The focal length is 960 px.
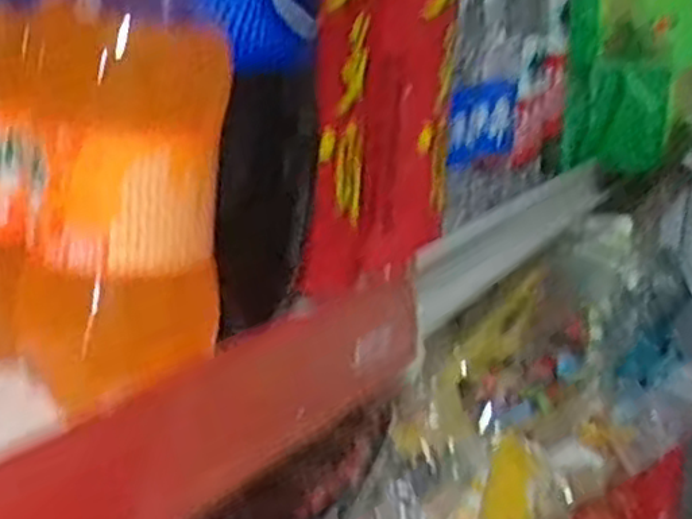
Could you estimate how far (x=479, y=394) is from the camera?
0.740m

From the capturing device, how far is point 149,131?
269 millimetres

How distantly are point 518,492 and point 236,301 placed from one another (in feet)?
1.589

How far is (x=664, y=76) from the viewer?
810 mm

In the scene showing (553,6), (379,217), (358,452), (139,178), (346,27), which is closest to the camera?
(139,178)

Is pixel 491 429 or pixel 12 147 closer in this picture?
pixel 12 147

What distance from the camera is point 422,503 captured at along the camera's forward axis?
659 mm

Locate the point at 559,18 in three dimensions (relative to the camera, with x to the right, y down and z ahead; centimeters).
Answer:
(15.9, -18.0, 71.7)

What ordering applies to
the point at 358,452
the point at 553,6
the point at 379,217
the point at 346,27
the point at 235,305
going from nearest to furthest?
the point at 235,305 → the point at 346,27 → the point at 379,217 → the point at 358,452 → the point at 553,6

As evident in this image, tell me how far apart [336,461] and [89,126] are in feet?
1.141

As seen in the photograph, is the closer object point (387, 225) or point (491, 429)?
point (387, 225)

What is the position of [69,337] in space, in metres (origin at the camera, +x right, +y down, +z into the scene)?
(-0.081, 0.023, 0.281)

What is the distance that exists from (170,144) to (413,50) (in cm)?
20.9

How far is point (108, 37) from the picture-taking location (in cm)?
27.1

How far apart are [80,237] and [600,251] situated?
0.768m

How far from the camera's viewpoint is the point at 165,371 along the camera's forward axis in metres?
0.295

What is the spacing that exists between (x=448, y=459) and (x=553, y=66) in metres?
0.301

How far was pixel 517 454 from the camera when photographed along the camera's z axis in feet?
2.522

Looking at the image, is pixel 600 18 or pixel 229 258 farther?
pixel 600 18

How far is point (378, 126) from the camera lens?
1.498 ft

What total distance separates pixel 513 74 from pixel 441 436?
0.849ft

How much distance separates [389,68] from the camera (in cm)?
45.1

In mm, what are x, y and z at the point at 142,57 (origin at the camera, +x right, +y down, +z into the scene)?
(-59, -58, 274)
